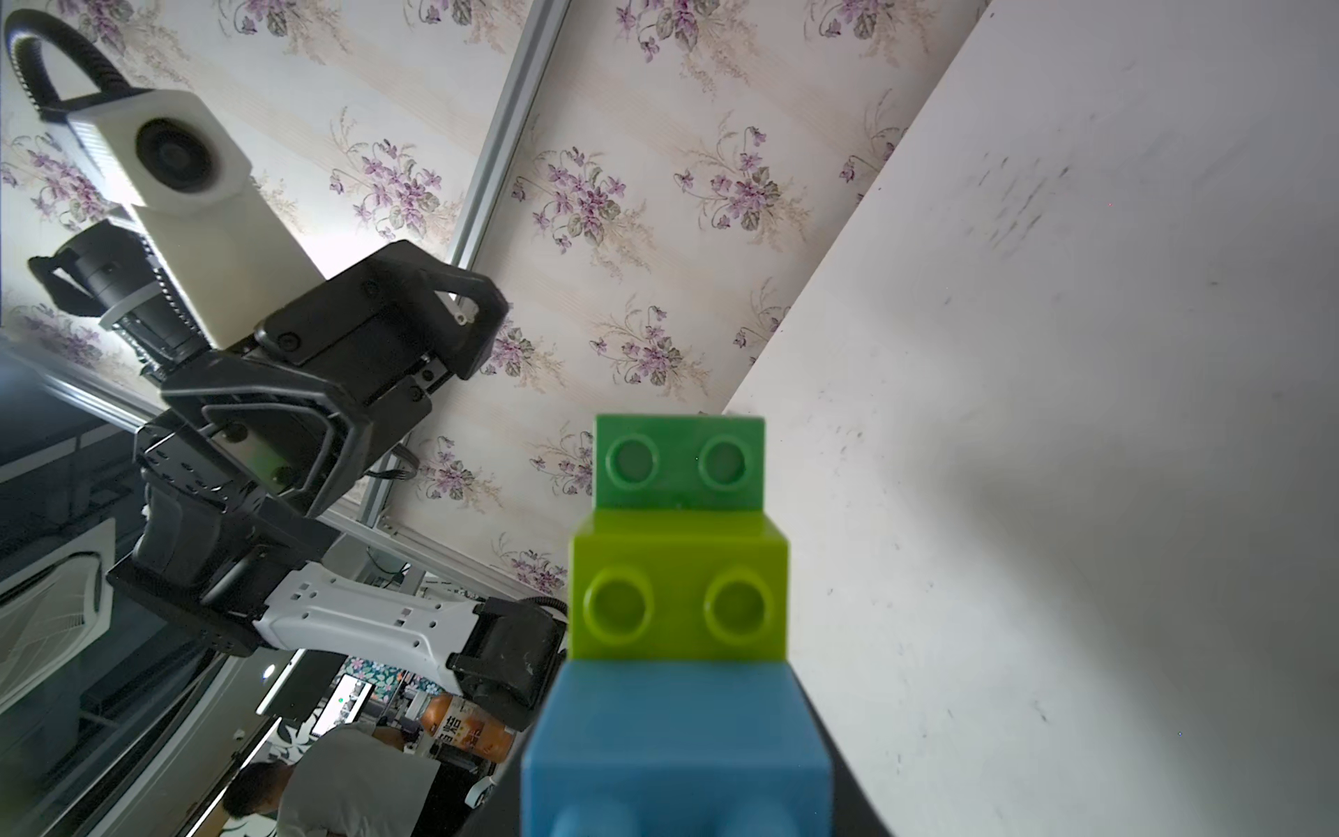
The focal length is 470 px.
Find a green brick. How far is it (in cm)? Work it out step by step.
Location: (699, 579)
Opposite edges: (569, 583), (786, 586)
Apparent span = √((786 - 569)² + (586 - 583)²) = 217 px
Physical span ≈ 3.4 cm
Distance = focal length × physical span / apparent span = 470 × 3.4 / 217 = 7.4 cm
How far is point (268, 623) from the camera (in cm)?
41.3
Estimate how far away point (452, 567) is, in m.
0.81
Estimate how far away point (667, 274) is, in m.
0.63
